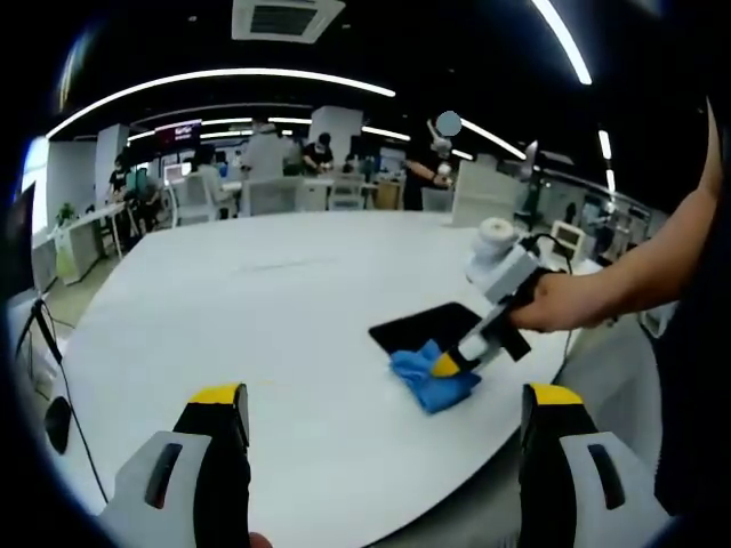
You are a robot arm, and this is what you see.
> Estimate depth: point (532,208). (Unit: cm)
about 184 cm
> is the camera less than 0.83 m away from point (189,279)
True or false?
true
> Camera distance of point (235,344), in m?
about 0.32 m
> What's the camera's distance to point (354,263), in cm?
about 65 cm
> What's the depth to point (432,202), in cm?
about 168 cm
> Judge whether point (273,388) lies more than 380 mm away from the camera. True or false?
false
